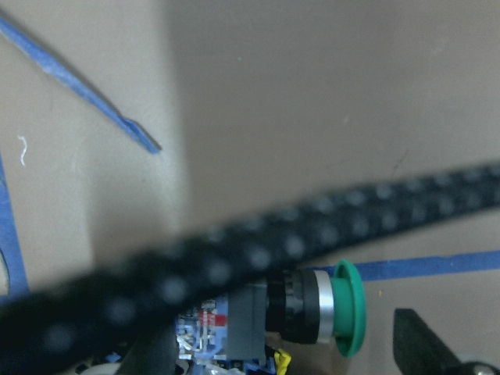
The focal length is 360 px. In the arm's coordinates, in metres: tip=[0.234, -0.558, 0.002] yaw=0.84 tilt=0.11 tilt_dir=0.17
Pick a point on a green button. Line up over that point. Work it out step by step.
Green button: at (344, 308)
Spot straight below the gripper: (280, 318)
Error right in the image ≈ 0.022 m
Error up in the image ≈ 0.014 m
Image right, in the arm's axes = (cos(yaw), sin(yaw)) = (cos(0.84), sin(0.84)) = (0.667, 0.745)
Image up, in the arm's axes = (-sin(yaw), cos(yaw)) = (-0.745, 0.667)
Move = error right · image right + error up · image up = 0.022 · (0.667, 0.745) + 0.014 · (-0.745, 0.667) = (0.004, 0.026) m
Goal = tip + move = (0.234, -0.558) + (0.004, 0.026) = (0.238, -0.532) m
Length of the move = √(0.004² + 0.026²) = 0.026 m
Already lined up (within 0.02 m)? 0.026 ≥ 0.02, so no
